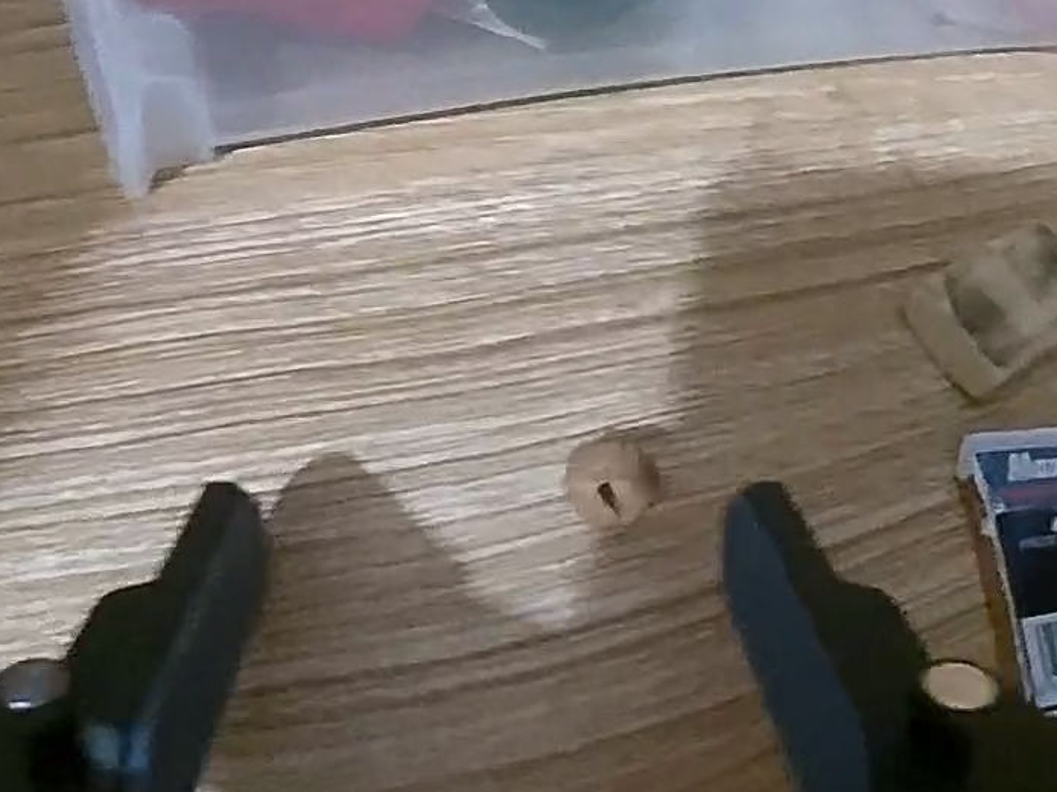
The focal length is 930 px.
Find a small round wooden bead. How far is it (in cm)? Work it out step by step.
Location: (612, 481)
Edges: (596, 437), (625, 524)
Size in pixels = sqrt((625 - 596)^2 + (524 - 437)^2) = 92 px
Real size: about 1.4 cm
Depth = focal length * real size / size in pixels = 930 * 1.4 / 92 = 14.2 cm
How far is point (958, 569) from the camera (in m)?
0.133
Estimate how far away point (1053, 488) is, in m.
0.134
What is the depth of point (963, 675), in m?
0.072
